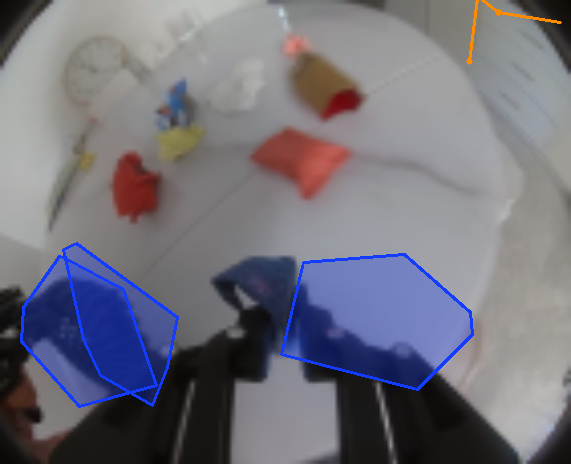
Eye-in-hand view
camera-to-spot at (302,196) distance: 16.7 cm.
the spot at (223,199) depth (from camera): 20.6 cm.
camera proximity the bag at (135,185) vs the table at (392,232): The table.
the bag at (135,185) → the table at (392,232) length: 26.4 cm.
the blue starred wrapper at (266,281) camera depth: 10.0 cm.
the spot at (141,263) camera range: 21.6 cm.
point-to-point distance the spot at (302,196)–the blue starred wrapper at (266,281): 8.7 cm.
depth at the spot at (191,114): 26.2 cm.
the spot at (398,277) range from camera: 14.6 cm.
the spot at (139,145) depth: 29.7 cm.
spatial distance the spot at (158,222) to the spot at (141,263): 5.3 cm.
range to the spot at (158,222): 22.5 cm.
